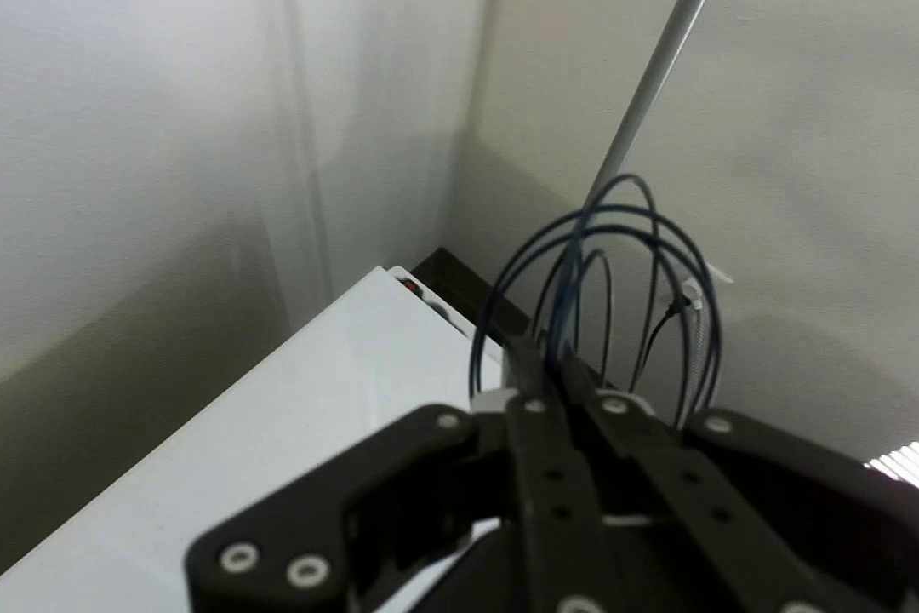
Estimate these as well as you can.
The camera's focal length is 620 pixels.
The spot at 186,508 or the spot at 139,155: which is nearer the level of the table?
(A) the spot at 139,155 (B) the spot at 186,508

(B)

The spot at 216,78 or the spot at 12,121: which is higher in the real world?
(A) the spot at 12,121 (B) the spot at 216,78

(A)

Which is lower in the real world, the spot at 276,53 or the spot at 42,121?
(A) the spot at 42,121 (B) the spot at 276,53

(B)

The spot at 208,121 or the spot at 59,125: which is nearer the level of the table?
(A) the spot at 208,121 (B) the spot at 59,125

(A)

